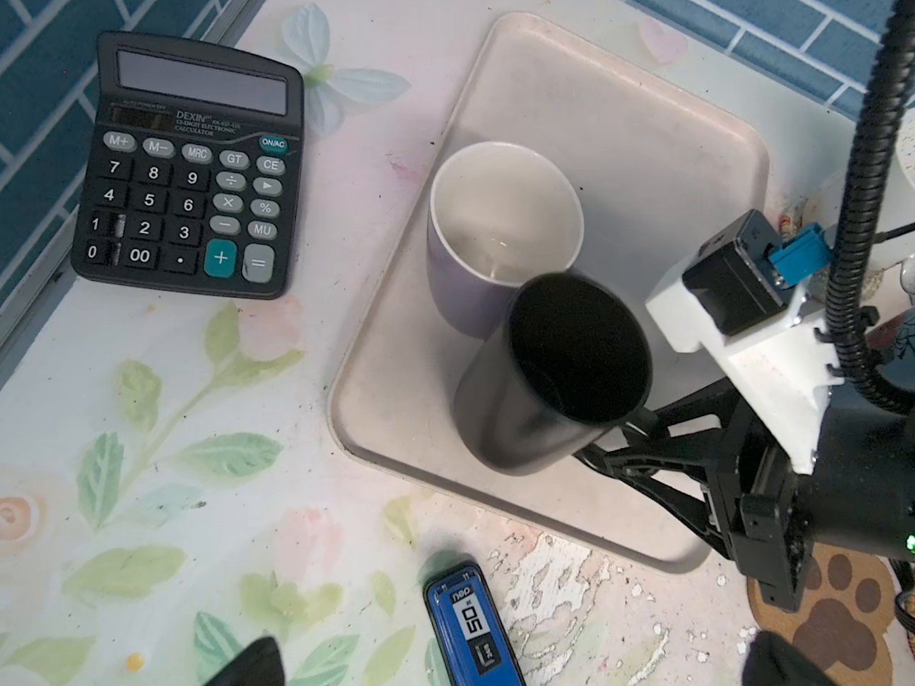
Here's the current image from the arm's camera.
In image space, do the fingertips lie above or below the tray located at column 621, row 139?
below
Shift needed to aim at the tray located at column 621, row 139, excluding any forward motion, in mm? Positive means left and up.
-100, +78
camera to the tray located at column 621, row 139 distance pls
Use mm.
412
